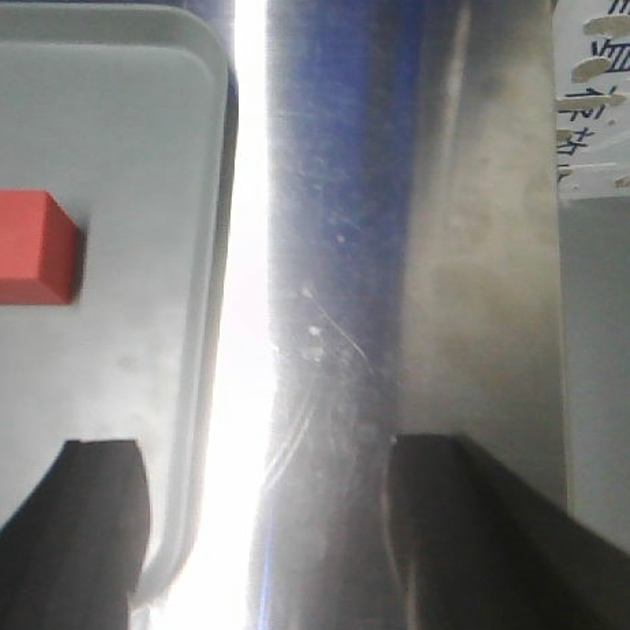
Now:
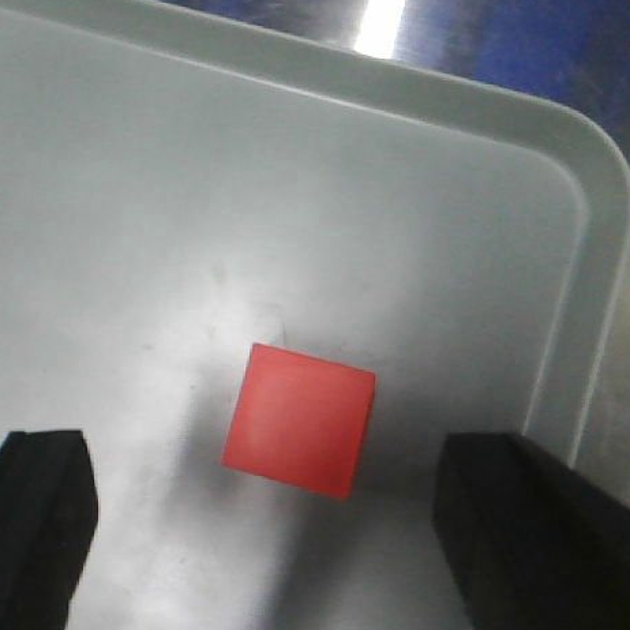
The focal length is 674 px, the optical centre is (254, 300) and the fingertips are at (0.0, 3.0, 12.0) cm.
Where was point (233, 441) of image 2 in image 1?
out of view
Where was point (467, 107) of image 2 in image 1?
[115, 27]
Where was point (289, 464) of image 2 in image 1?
out of view
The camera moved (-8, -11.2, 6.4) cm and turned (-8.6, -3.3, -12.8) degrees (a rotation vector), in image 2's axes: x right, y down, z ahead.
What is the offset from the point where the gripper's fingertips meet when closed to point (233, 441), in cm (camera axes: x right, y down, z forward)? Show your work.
Same point in image 1: out of view, so can't triangulate
Depth ≈ 18.0 cm
Right of the camera = (x - centre x) * depth / focal length = (233 - 254) * 18.0 / 674 = -0.6 cm
Down from the camera = (y - centre y) * depth / focal length = (441 - 300) * 18.0 / 674 = 3.8 cm
Offset = (right, down, depth) - fingertips = (-0.6, 3.8, 18.0) - (0.0, 3.0, 12.0) = (-0.6, 0.8, 6.0) cm
Would closing now pinch that exact spot? no
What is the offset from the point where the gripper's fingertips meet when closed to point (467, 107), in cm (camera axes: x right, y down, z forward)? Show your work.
Same point in image 1: (115, 27)
Lens distortion: small
Without the rotation = (115, 27) rotated by (8.6, 3.3, 12.8) degrees = (225, -118)
Parallax in x = 225 - 467 = -242 px
Pixels from centre = 225 - 254 = -29 px
Depth = (focal length * move right - pixels from centre * move ahead) / parallax = (674 * (-8) - (-29) * 6.4) / (-242) = (-5392 - (-185.6)) / (-242) = -5206.4 / (-242) = 21.5 cm
Right of the camera = (x - centre x) * depth / focal length = (467 - 254) * 21.5 / 674 = 6.8 cm
Down from the camera = (y - centre y) * depth / focal length = (107 - 300) * 21.5 / 674 = -6.2 cm
Offset = (right, down, depth) - fingertips = (6.8, -6.2, 21.5) - (0.0, 3.0, 12.0) = (6.8, -9.2, 9.5) cm
Would closing now pinch that exact spot? no
